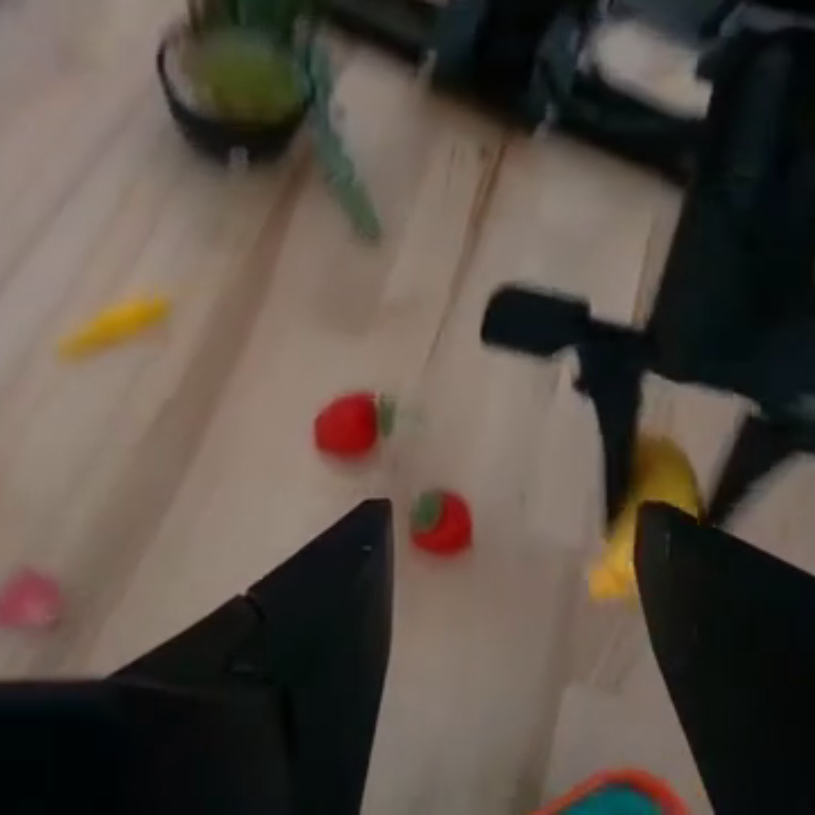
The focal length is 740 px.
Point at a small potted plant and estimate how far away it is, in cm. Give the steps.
Pixel: (245, 75)
Opposite edges: (195, 146), (329, 105)
Size in pixels = sqrt((329 - 195)^2 + (146 - 105)^2) = 140 px
Actual size: about 9.7 cm
Distance = focal length * actual size / size in pixels = 740 * 9.7 / 140 = 51.3 cm
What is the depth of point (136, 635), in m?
0.382
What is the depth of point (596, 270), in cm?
58.7
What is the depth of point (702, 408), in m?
0.557
